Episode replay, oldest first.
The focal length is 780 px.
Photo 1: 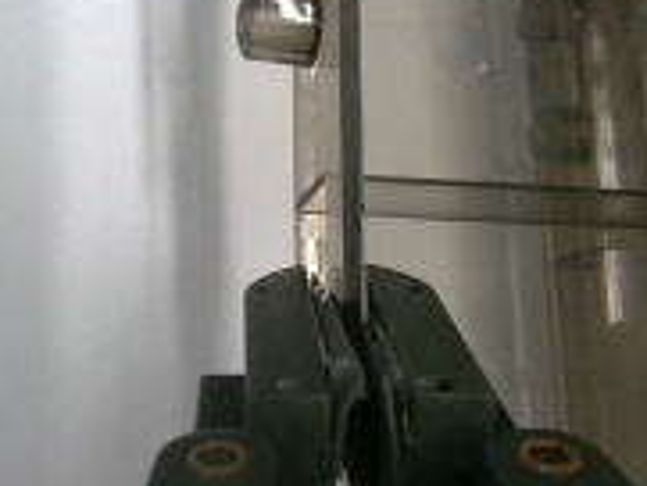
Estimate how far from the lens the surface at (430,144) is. 6.8 inches
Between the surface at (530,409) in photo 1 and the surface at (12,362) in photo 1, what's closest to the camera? the surface at (12,362) in photo 1
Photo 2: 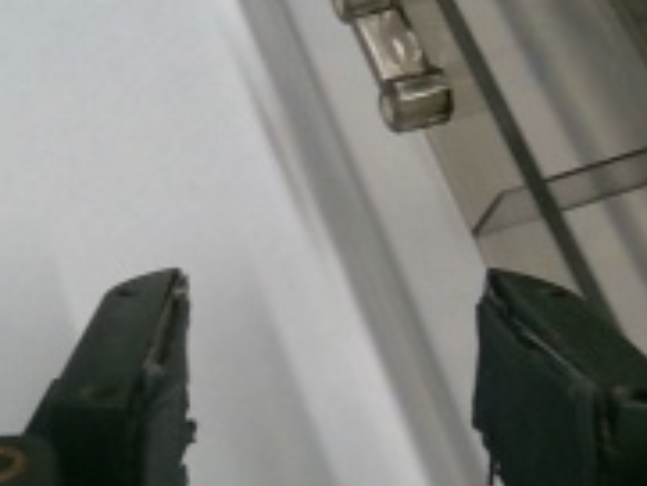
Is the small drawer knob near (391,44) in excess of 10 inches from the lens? nope
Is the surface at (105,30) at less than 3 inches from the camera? nope
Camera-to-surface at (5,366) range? 5.7 inches
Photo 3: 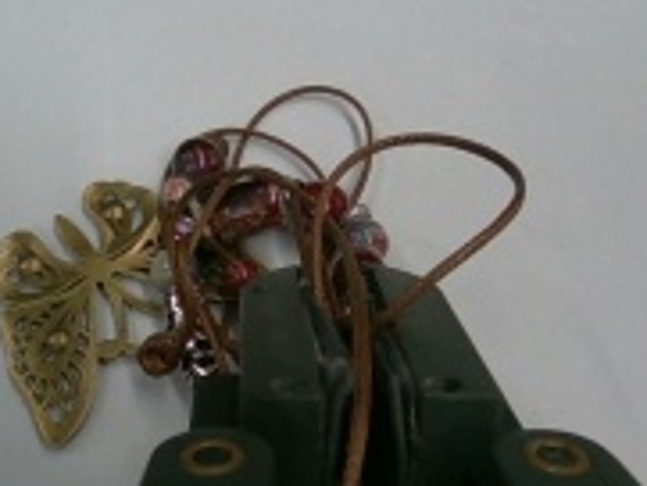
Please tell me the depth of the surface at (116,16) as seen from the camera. 6.5 inches
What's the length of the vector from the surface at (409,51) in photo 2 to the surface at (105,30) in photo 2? 3.1 inches
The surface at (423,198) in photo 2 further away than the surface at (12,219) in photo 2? yep
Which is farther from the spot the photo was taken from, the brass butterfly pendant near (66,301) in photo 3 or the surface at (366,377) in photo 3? the brass butterfly pendant near (66,301) in photo 3
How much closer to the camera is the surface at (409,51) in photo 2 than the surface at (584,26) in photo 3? 1.2 inches
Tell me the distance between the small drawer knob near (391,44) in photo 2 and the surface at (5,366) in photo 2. 3.8 inches
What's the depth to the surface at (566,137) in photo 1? 7.0 inches
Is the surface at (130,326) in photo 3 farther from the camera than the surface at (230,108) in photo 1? nope
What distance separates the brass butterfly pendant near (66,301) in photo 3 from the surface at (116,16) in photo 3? 2.6 inches
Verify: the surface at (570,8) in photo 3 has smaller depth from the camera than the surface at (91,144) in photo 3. nope
